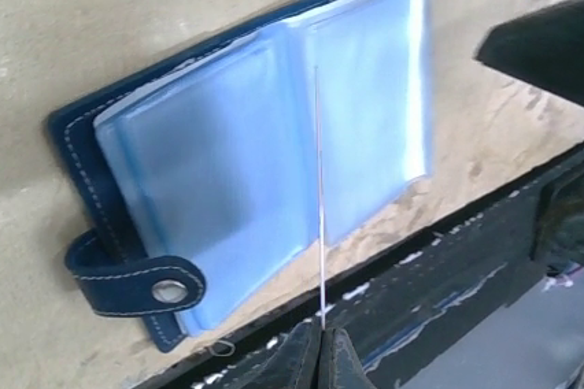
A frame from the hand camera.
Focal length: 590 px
<question>left or right of the jaws: the card holder at 184,144
a: right b: left</question>
<answer>b</answer>
<question>would 0.09 m of forward travel leave the gripper short of the card holder at 184,144
a: Yes b: No</question>
<answer>b</answer>
